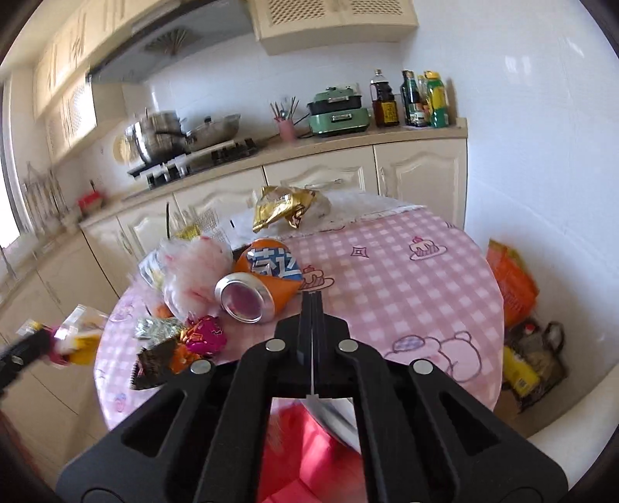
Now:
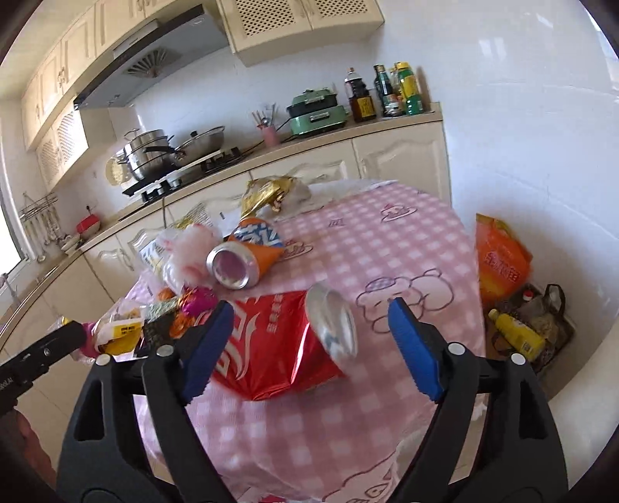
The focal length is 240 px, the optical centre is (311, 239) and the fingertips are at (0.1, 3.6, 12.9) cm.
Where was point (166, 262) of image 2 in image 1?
[167, 283]
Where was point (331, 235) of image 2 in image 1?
[354, 268]
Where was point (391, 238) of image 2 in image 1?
[420, 284]
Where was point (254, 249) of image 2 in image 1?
[270, 282]
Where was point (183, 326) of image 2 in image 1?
[185, 360]
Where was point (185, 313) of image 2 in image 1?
[189, 348]
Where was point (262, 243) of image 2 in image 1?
[279, 273]
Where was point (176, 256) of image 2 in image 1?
[180, 277]
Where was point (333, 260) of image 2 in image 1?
[357, 302]
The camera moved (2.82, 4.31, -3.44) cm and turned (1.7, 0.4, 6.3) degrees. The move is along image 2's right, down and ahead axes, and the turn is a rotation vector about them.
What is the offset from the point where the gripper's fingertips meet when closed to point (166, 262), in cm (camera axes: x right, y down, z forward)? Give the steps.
In image 1: (167, 283)
Lens distortion: too large to triangulate
Depth by eye ≈ 26.4 cm
Right of the camera ≈ -18.5 cm
Down from the camera ≈ 3.0 cm
From the fingertips = (right, down, depth) - fingertips = (-18.5, 3.0, 26.4) - (0.1, 3.6, 12.9) = (-18.6, -0.6, 13.5) cm
Would closing now pinch that exact spot? no
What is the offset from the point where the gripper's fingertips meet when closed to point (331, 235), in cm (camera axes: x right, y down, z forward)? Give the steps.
In image 1: (354, 268)
Lens distortion: small
With the camera's turn undone = (354, 268) rotated by (-1.7, -0.4, -6.3) degrees = (356, 270)
Parallax in y = 270 - 235 = 35 px
Pixels from centre = 270 - 239 = 31 px
Depth = (focal length · move down - pixels from centre · move ahead) / parallax = (240 · 4.31 - 31 · (-3.44)) / 35 = (1034.4 - (-106.64)) / 35 = 1141.04 / 35 = 32.6 cm
Right of the camera ≈ 2.8 cm
Down from the camera ≈ -0.4 cm
From the fingertips = (right, down, depth) - fingertips = (2.8, -0.4, 32.6) - (0.1, 3.6, 12.9) = (2.7, -4.0, 19.7) cm
Would closing now pinch that exact spot? no
